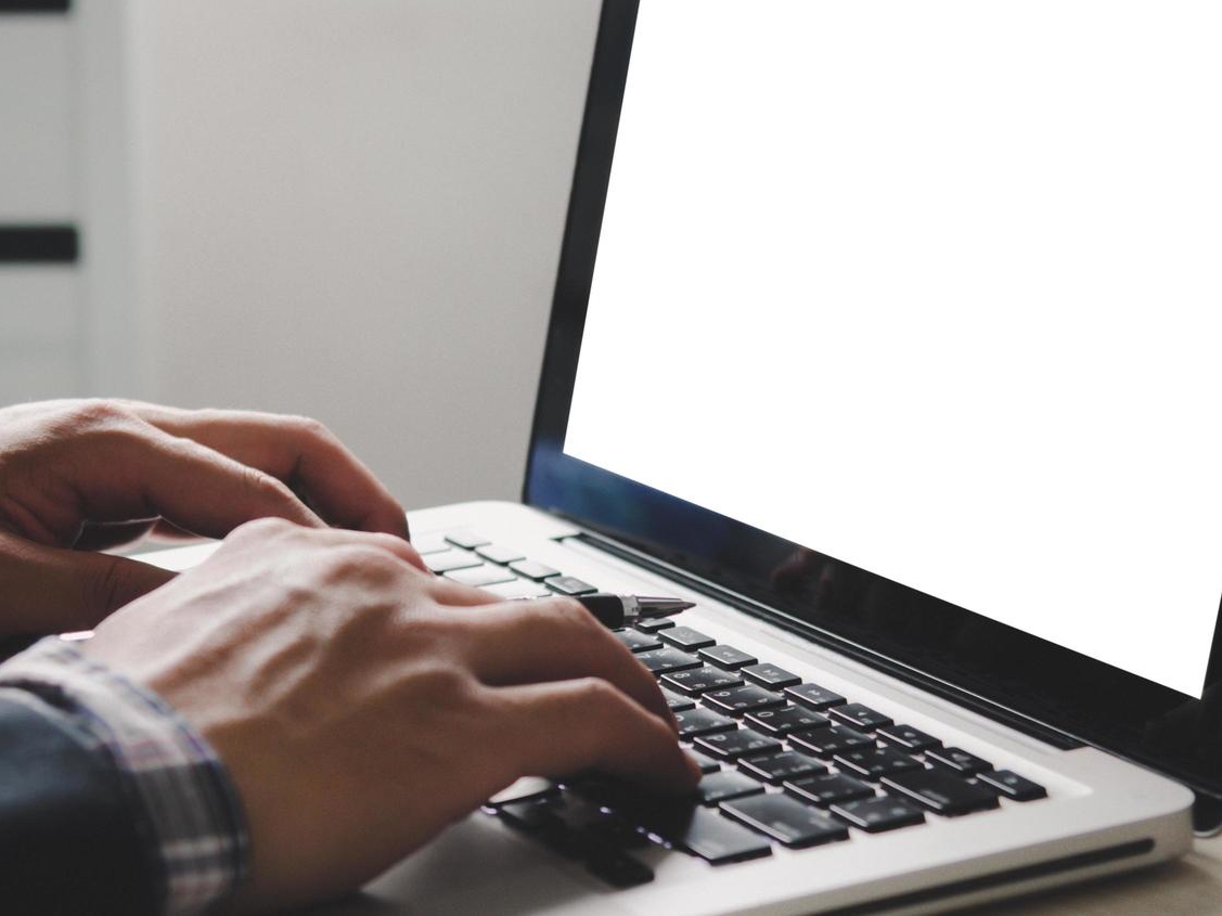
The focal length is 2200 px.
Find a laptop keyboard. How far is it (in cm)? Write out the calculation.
Position in the image: (738, 751)
Edge pixels: (425, 564), (1046, 795)
Span in the image = √((1046 - 425)² + (795 - 564)²) = 663 px
Real span ≈ 16.7 cm
Depth = focal length × real span / span in the image = 2200 × 16.7 / 663 = 55.4 cm
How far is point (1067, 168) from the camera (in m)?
0.589
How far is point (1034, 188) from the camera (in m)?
0.596
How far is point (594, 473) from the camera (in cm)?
76.4
